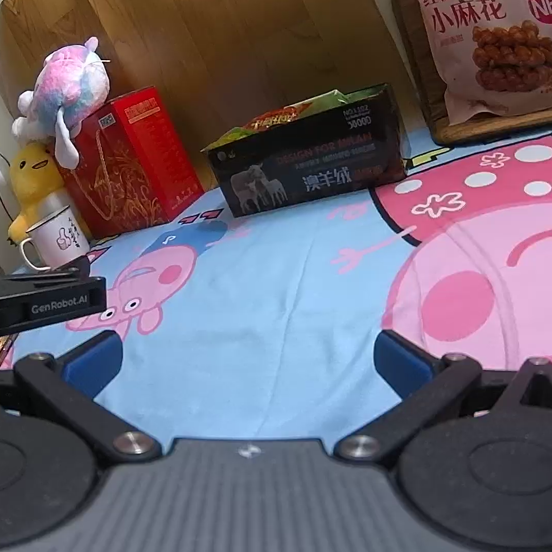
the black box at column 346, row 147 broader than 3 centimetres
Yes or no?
yes
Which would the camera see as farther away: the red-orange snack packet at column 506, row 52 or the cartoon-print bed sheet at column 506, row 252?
the red-orange snack packet
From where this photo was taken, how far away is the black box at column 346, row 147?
34.8 centimetres
